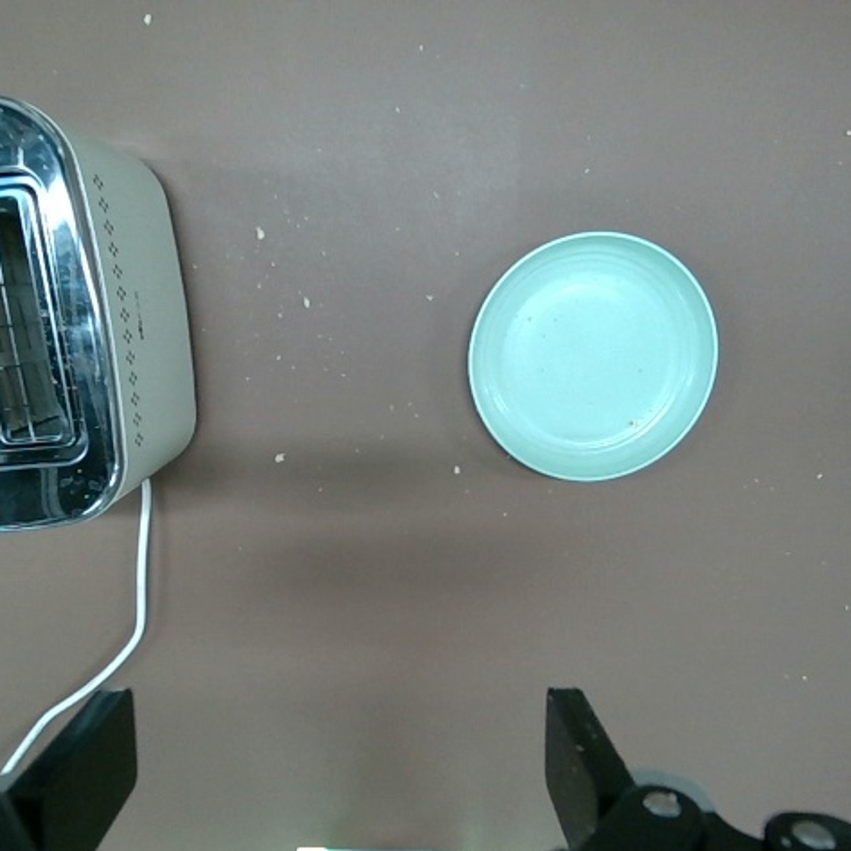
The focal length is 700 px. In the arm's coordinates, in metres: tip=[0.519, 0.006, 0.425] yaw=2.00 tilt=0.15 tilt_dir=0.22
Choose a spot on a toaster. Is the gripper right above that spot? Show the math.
Toaster: pixel (47, 223)
Spot straight below the gripper: (390, 394)
Offset right in the picture ≈ -0.183 m
Offset up in the picture ≈ 0.129 m
Picture right, in the arm's axes = (cos(yaw), sin(yaw)) = (cos(2.00), sin(2.00)) = (-0.416, 0.909)
Picture up, in the arm's axes = (-sin(yaw), cos(yaw)) = (-0.909, -0.416)
Move = offset right * picture right + offset up * picture up = -0.183 * (-0.416, 0.909) + 0.129 * (-0.909, -0.416) = (-0.041, -0.220) m
Goal = tip + move = (0.519, 0.006) + (-0.041, -0.220) = (0.478, -0.214) m
Length of the move = sqrt((-0.041)^2 + (-0.220)^2) = 0.224 m
Lined up (within 0.02 m)? 0.224 >= 0.02, so no
